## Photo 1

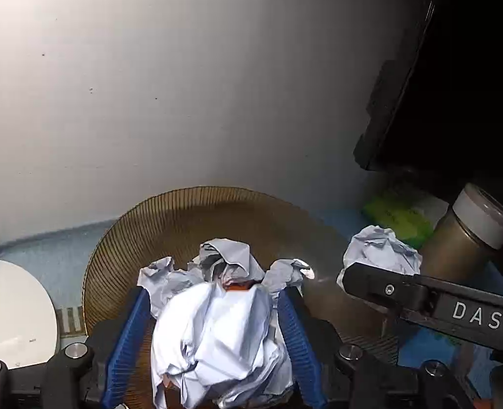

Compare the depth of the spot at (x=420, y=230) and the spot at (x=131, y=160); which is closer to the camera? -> Pretty sure it's the spot at (x=131, y=160).
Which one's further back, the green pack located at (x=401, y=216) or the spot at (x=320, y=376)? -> The green pack located at (x=401, y=216) is further.
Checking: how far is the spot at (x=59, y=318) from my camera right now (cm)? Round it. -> About 21 cm from the camera.
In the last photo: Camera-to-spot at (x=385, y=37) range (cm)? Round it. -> It's 31 cm away.
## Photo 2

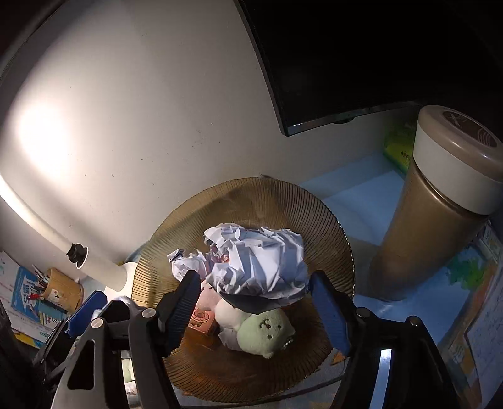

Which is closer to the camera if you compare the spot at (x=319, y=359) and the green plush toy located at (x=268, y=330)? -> The spot at (x=319, y=359) is closer.
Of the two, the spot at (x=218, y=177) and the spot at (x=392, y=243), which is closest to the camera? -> The spot at (x=392, y=243) is nearer.
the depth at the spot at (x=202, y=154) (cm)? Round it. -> Around 25 cm.
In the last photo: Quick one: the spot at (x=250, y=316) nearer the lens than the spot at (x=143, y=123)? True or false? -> True.
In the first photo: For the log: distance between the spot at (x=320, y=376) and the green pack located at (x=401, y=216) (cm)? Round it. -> My estimate is 47 cm.
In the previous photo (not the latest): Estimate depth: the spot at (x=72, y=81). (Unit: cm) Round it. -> About 19 cm from the camera.
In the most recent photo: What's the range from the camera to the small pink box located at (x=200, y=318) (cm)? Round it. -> It's 21 cm away.
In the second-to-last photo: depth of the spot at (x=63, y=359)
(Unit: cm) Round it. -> I'd estimate 6 cm.
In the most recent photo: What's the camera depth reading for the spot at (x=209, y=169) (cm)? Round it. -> I'd say 27 cm.
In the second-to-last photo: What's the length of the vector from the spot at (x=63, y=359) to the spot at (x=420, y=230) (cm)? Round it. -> My estimate is 51 cm.
